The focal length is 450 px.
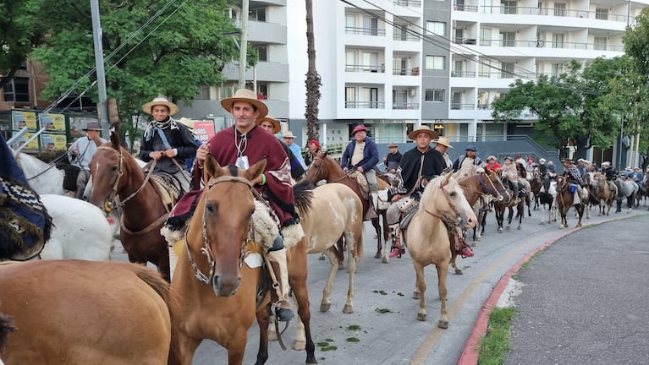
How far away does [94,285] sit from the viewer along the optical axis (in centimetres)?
218

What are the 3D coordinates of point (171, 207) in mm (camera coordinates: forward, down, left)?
(6094, 341, 2090)

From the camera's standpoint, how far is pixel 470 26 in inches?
1688

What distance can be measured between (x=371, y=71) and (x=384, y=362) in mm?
35470

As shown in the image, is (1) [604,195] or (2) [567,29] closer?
(1) [604,195]

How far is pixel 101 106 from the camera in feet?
35.9

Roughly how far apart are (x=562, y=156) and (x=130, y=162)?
40.3 metres

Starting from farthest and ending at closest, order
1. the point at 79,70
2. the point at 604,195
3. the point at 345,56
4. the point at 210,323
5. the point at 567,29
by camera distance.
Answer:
the point at 567,29 > the point at 345,56 > the point at 604,195 > the point at 79,70 > the point at 210,323

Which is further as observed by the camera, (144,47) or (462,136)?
(462,136)

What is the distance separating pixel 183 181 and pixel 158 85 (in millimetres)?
13852

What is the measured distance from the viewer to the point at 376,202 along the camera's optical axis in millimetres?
10164

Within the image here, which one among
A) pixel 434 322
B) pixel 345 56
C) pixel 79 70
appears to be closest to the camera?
pixel 434 322

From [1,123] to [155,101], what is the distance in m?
14.6

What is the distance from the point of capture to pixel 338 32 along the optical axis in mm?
35906

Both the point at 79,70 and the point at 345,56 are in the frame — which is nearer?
the point at 79,70

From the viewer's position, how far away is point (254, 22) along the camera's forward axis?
3288 cm

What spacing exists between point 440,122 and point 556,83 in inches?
391

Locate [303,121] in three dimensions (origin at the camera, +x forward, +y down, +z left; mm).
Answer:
(35312, -4852, 1673)

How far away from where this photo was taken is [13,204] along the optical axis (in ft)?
11.2

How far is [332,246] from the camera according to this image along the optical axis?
22.2 feet

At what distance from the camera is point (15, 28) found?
69.4ft

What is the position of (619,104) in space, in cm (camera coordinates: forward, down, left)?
(1348, -236, -891)

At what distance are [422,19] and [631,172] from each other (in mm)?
21508
